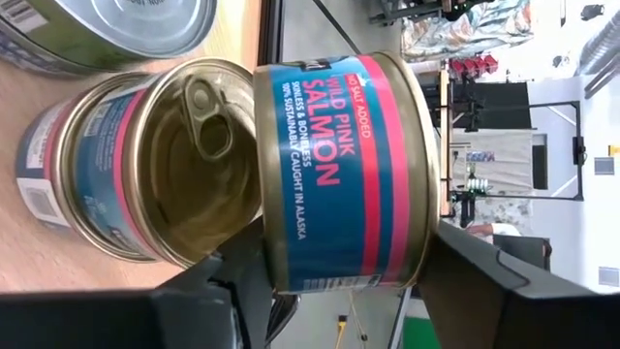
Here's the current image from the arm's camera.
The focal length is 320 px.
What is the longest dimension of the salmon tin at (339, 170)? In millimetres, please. 69 mm
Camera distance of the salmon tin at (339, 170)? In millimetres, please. 78 mm
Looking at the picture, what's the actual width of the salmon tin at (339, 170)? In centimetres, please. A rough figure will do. 4 cm
